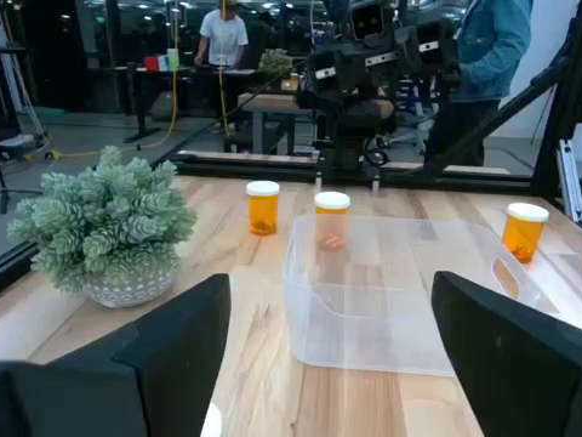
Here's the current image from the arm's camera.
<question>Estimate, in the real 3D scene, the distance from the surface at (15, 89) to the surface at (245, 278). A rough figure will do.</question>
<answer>4204 mm</answer>
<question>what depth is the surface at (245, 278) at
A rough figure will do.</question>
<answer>457 mm</answer>
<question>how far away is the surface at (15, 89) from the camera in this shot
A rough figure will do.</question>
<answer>3624 mm</answer>
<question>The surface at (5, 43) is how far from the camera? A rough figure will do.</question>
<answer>3429 mm</answer>
